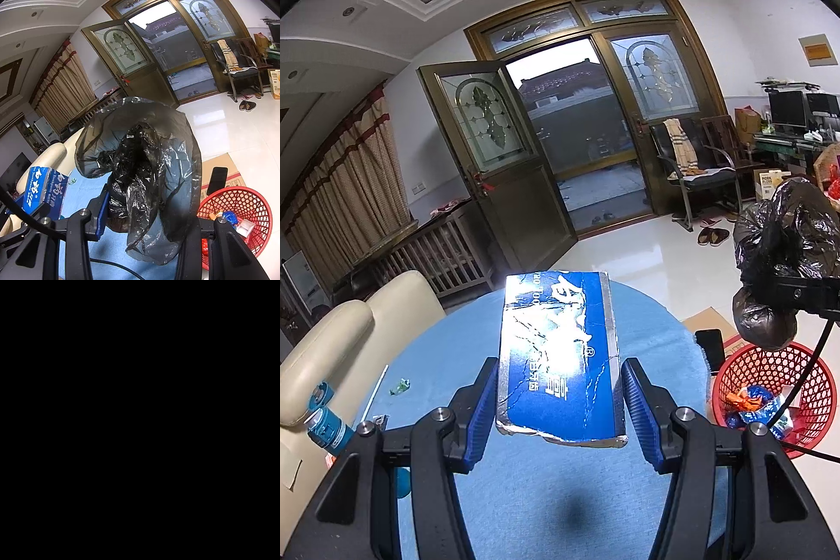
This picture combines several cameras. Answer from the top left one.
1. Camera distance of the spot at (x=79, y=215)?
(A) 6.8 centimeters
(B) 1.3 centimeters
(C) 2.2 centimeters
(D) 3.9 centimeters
A
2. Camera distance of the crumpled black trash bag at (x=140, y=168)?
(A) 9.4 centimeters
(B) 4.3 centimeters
A
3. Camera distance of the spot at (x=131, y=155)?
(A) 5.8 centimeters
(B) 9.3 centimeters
B
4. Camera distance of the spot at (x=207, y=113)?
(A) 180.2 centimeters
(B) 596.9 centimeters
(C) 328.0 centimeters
A
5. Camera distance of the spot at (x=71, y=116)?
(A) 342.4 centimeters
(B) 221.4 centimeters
A
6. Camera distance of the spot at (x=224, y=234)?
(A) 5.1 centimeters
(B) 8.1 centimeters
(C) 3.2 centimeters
A
